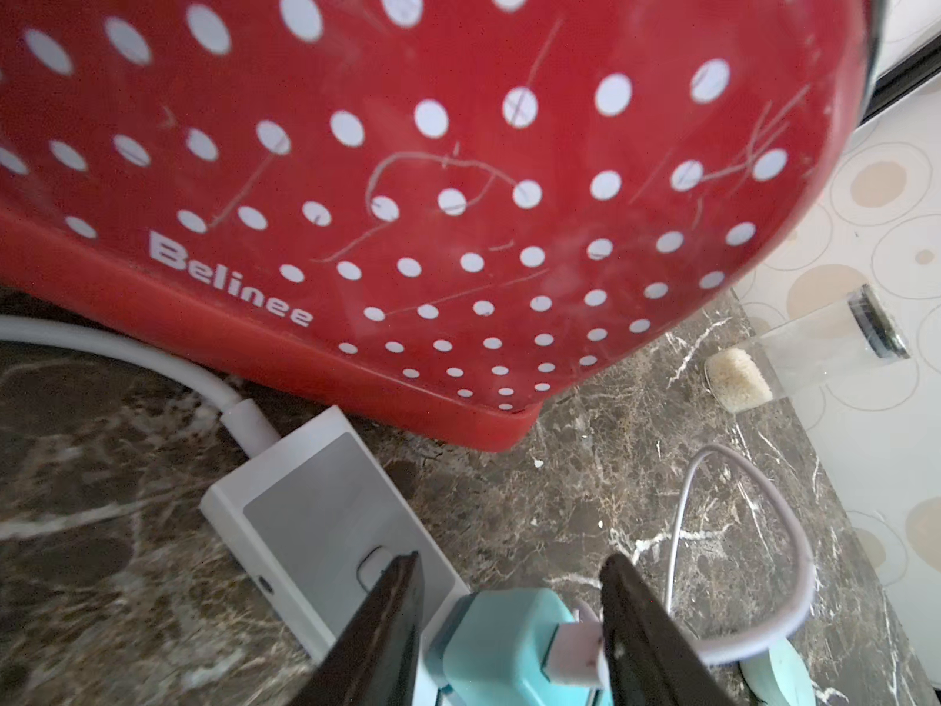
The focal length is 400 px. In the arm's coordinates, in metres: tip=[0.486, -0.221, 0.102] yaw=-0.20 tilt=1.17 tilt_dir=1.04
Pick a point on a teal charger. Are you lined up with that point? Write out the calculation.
Teal charger: at (506, 642)
Where the gripper would land, going straight down: (373, 596)
Error right in the picture: about 0.015 m
Error up in the picture: about -0.013 m
Picture right, in the arm's axes = (cos(yaw), sin(yaw)) = (cos(-0.20), sin(-0.20)) = (0.980, -0.199)
Picture up, in the arm's axes = (-sin(yaw), cos(yaw)) = (0.199, 0.980)
Move = error right * picture right + error up * picture up = 0.015 * (0.980, -0.199) + (-0.013) * (0.199, 0.980) = (0.012, -0.016) m
Goal = tip + move = (0.486, -0.221) + (0.012, -0.016) = (0.498, -0.237) m
Length of the move = sqrt(0.012^2 + (-0.016)^2) = 0.02000 m
Lined up (within 0.02 m)? 0.02000 >= 0.02, so no
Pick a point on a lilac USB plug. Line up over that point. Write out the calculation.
Lilac USB plug: at (579, 651)
Where the gripper would land, going straight down: (373, 596)
Error right in the picture: about 0.028 m
Error up in the picture: about -0.015 m
Picture right, in the arm's axes = (cos(yaw), sin(yaw)) = (cos(-0.20), sin(-0.20)) = (0.980, -0.199)
Picture up, in the arm's axes = (-sin(yaw), cos(yaw)) = (0.199, 0.980)
Move = error right * picture right + error up * picture up = 0.028 * (0.980, -0.199) + (-0.015) * (0.199, 0.980) = (0.024, -0.020) m
Goal = tip + move = (0.486, -0.221) + (0.024, -0.020) = (0.510, -0.241) m
Length of the move = sqrt(0.024^2 + (-0.020)^2) = 0.031 m
Lined up before moving (within 0.02 m)? 0.031 >= 0.02, so no
